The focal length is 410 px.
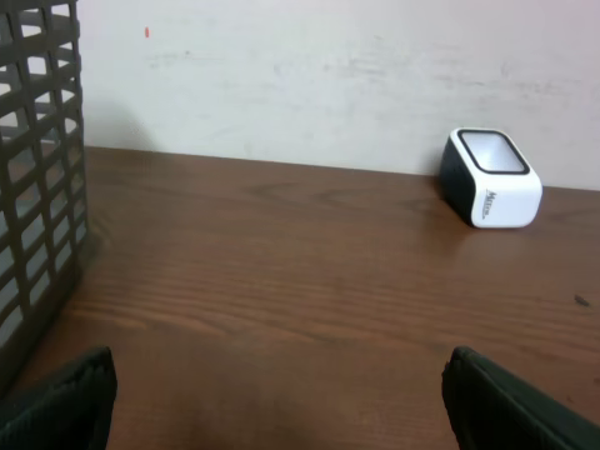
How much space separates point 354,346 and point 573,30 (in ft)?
1.631

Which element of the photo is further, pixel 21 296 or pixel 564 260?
pixel 564 260

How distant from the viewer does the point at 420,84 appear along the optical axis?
55.6 cm

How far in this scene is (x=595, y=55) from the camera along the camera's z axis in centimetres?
54.3

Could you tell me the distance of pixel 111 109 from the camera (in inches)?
22.46

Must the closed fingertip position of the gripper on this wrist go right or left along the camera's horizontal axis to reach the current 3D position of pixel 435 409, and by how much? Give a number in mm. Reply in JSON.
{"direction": "right", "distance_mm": 99}

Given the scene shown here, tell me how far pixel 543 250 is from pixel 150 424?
1.460 ft

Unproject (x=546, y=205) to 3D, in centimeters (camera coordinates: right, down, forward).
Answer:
(34.3, -2.7, 58.3)

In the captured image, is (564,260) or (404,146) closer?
(564,260)

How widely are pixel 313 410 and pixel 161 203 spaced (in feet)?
1.018

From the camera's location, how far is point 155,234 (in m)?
0.423

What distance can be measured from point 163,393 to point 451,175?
1.427 feet

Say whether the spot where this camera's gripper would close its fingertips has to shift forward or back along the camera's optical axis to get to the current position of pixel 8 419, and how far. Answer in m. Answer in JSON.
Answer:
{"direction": "back", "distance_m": 0.037}

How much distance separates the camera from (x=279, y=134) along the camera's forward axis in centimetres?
59.0

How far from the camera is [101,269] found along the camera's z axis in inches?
14.37

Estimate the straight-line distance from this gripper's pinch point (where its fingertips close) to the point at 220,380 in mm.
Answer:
206

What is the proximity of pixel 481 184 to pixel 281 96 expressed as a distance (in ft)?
0.922

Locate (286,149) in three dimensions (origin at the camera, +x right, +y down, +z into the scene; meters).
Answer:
(-0.021, -0.112, 0.603)

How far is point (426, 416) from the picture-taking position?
27.6 centimetres

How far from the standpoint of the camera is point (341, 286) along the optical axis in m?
0.382

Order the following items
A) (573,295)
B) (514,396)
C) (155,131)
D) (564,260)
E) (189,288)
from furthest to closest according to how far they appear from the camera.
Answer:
(155,131)
(564,260)
(573,295)
(189,288)
(514,396)

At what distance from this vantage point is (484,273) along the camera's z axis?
0.427 m

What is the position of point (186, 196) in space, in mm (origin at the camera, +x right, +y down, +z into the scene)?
(-142, -35, 499)

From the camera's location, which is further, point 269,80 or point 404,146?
point 404,146

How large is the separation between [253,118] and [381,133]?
186 mm

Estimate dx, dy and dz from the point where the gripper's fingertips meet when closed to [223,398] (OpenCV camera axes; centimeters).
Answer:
(-4.6, 8.2, 17.4)

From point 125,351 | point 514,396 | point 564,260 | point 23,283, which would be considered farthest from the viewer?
point 564,260
